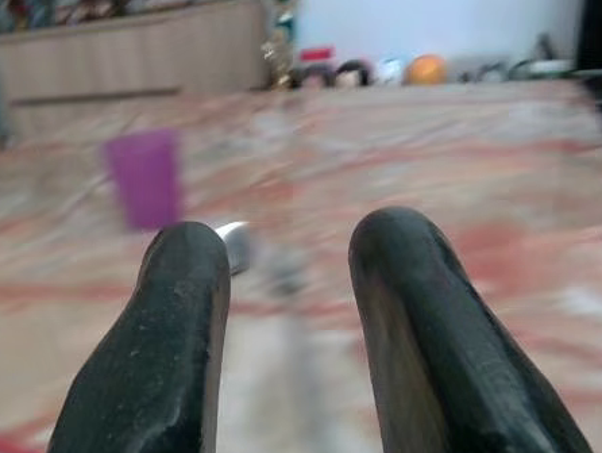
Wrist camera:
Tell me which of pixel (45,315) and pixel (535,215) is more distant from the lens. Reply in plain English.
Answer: It would be pixel (535,215).
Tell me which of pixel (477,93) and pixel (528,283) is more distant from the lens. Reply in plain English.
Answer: It would be pixel (477,93).
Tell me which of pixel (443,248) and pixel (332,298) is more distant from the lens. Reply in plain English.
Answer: It would be pixel (332,298).
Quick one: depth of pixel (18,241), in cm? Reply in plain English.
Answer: Close to 51.8 centimeters.
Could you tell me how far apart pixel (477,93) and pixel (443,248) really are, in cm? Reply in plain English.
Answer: ~83.2 centimeters
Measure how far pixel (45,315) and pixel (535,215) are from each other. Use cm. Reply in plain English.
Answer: Straight line: 38.3 centimeters.
